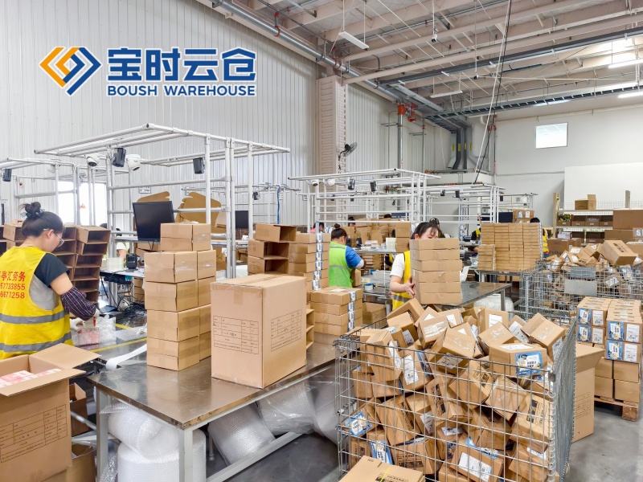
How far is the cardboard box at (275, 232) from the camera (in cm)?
282.2
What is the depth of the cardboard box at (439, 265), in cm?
351.2
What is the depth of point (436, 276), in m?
3.644
